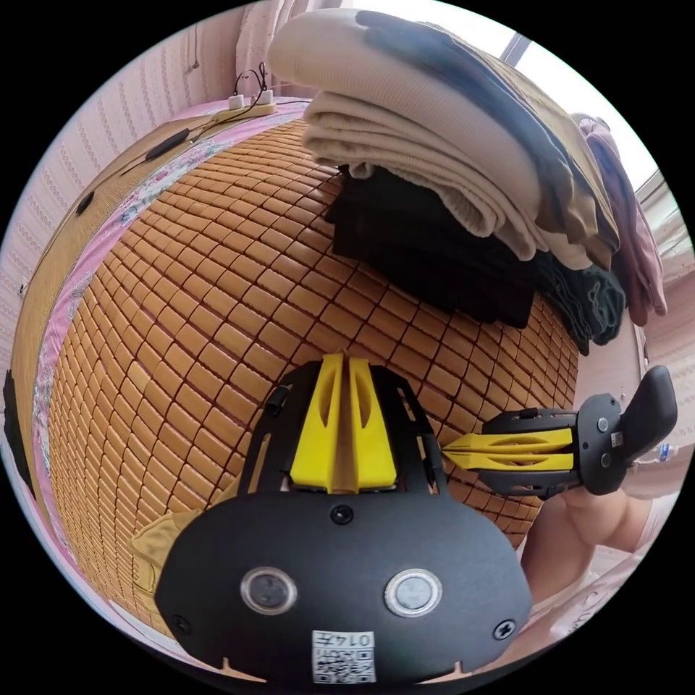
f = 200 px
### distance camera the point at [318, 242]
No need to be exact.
Approx. 20 centimetres.

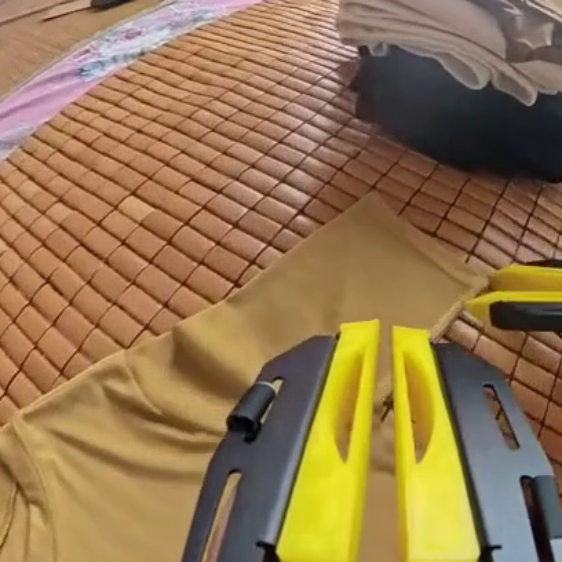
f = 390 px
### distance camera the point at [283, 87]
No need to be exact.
Approx. 47 centimetres.

